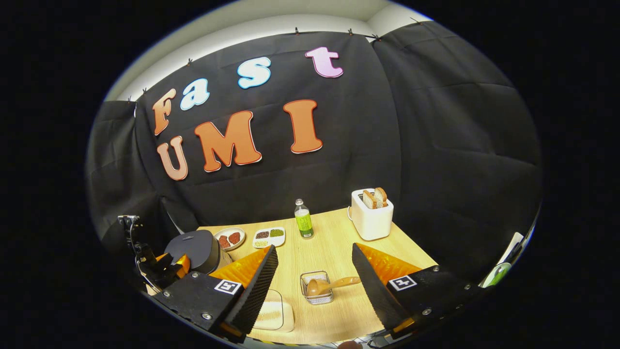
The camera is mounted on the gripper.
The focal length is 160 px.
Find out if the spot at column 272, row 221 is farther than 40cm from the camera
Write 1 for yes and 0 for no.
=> 1
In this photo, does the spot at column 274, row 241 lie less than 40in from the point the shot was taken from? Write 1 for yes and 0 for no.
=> 1
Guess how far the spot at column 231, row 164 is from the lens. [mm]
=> 774mm
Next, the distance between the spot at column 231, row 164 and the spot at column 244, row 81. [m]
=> 0.537m
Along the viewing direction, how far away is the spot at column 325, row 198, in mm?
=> 898mm
